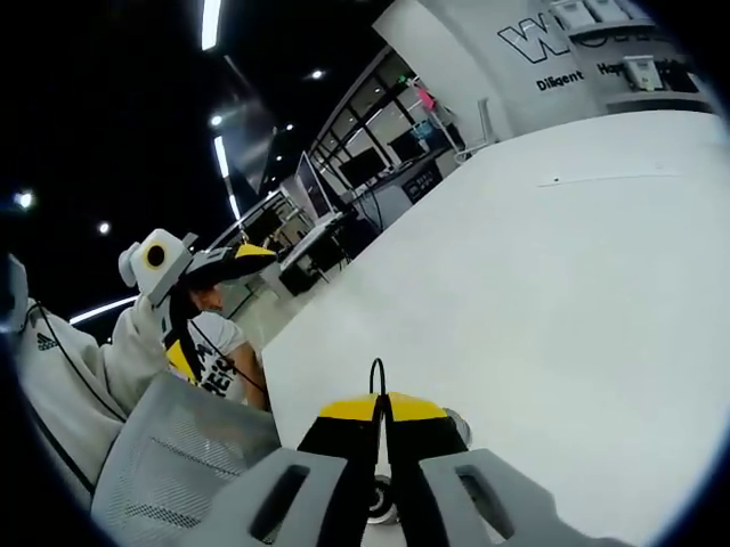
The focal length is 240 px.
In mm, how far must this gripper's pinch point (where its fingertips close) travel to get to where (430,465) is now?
78

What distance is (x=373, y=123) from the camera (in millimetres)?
3586

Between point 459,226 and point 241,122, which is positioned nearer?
point 459,226

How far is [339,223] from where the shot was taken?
789 mm

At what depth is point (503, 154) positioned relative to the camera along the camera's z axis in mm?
649

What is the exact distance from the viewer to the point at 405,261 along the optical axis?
446mm

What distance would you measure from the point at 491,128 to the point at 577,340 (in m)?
2.119

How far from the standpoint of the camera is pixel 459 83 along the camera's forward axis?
156.8 centimetres

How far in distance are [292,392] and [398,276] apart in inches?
10.13

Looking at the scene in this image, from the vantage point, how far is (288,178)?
4.846 m

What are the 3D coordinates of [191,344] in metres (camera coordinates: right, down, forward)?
(-0.174, 0.061, 0.172)

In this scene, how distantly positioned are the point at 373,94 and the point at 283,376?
13.754ft

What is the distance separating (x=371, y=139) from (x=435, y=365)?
14.812ft

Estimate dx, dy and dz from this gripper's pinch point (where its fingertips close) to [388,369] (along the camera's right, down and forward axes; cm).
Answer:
(0.9, 3.4, 12.2)

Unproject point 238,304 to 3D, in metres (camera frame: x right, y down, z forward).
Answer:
(-2.884, 0.517, 4.487)

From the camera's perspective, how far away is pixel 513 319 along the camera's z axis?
0.194 meters

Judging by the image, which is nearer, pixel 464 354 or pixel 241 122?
pixel 464 354

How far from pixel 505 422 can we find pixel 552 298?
0.394 feet

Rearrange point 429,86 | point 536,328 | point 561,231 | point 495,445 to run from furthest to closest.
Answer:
point 429,86, point 561,231, point 536,328, point 495,445

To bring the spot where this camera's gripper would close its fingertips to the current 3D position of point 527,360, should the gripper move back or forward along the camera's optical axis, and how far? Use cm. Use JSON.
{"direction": "forward", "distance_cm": 2.8}

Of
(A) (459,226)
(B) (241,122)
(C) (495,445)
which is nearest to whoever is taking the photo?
(C) (495,445)

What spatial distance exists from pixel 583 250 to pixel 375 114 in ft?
13.855

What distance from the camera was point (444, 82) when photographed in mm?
1669

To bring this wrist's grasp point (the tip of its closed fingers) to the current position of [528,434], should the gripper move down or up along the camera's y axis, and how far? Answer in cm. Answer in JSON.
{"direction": "down", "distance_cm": 3.8}

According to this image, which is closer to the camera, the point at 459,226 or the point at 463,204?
the point at 459,226

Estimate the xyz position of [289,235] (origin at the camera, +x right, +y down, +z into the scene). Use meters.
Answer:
(-1.643, -0.850, 4.308)

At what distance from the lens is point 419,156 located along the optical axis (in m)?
2.310
